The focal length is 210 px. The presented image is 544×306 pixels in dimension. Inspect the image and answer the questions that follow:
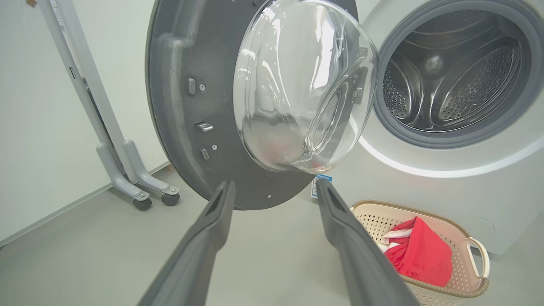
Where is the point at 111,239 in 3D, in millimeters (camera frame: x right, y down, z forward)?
(-408, 196, 508)

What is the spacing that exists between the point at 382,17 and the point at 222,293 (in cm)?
69.4

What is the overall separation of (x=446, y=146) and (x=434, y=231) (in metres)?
0.208

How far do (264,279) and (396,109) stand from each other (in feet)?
1.816

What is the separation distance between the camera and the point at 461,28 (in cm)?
38.9

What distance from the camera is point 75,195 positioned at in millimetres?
624

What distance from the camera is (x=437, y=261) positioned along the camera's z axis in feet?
1.320

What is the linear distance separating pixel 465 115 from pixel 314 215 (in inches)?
18.87

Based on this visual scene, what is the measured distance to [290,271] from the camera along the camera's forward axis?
51.2cm

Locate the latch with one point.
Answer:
[204,126]

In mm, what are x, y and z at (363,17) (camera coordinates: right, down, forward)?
(200, -318, 440)

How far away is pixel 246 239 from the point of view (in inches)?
22.61

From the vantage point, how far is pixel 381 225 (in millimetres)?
566

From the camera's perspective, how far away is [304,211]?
69.1 centimetres

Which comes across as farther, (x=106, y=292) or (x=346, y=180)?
(x=346, y=180)

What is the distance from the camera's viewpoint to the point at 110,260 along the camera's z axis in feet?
1.523

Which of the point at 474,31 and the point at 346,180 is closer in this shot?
the point at 474,31
